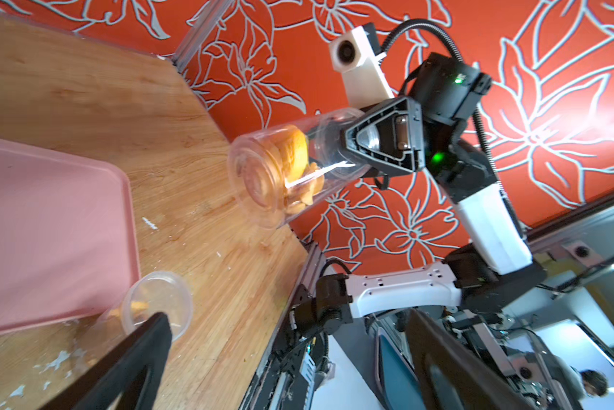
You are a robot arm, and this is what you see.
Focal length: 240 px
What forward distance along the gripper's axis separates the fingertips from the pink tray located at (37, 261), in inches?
Roughly 5.9 inches ahead of the tips.
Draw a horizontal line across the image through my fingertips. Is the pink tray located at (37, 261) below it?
No.
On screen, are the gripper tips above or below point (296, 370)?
The gripper tips appear above point (296, 370) in the photo.
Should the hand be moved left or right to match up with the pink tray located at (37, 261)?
Confirmed: left.
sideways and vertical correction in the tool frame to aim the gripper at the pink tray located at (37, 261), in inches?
Move the gripper 11.2 inches to the left and 4.3 inches down.
